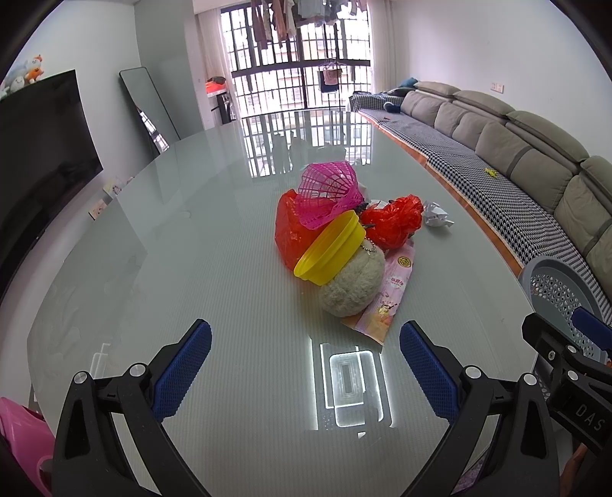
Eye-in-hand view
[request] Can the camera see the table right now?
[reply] yes
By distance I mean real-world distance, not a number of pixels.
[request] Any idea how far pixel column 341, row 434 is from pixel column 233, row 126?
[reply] around 106.9 cm
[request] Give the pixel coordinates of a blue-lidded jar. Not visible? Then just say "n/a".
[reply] n/a
